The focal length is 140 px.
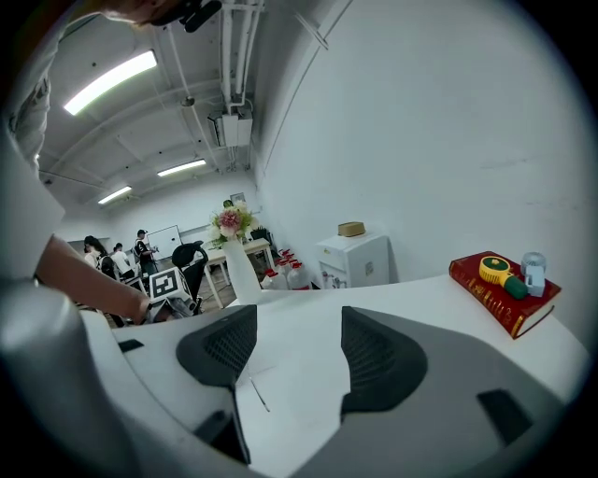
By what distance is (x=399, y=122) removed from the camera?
0.42 m

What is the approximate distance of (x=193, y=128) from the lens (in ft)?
7.68

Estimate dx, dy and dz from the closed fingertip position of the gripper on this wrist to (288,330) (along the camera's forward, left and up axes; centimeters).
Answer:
(20.8, 1.6, -17.7)

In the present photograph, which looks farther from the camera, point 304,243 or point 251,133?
point 251,133

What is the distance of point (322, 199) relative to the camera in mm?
1178

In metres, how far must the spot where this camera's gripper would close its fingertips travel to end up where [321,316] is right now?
0.29

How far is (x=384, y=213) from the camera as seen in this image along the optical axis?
654 millimetres

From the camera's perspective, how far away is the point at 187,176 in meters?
3.90

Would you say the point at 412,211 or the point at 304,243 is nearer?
the point at 412,211

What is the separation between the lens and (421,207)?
0.46m

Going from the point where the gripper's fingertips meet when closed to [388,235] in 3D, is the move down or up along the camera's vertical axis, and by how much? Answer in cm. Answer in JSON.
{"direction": "up", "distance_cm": 6.3}

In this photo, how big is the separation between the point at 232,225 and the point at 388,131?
75.2 cm

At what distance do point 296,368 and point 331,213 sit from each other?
104.8 centimetres

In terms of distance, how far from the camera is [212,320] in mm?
61

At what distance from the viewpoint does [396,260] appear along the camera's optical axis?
25.36 inches

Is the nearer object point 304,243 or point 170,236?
point 304,243

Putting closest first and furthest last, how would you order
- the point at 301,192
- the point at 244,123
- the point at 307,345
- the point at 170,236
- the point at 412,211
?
the point at 307,345 < the point at 412,211 < the point at 301,192 < the point at 244,123 < the point at 170,236

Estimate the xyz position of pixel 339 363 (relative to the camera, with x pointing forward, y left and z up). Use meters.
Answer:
(0.197, -0.075, -0.225)

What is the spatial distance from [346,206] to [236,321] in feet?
3.17

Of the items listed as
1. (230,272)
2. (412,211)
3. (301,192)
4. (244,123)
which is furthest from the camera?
(244,123)

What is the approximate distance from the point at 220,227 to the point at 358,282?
0.60 meters

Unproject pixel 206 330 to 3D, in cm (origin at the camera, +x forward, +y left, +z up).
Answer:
(5.1, 4.2, -4.2)

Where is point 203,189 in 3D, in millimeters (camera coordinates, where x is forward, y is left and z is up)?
(4201, 3237, 1673)

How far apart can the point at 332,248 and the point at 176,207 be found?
213.48 inches

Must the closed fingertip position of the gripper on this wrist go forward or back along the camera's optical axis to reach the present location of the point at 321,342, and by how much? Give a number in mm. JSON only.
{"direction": "forward", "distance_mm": 151}

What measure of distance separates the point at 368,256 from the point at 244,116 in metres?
3.04

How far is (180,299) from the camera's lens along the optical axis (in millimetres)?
225
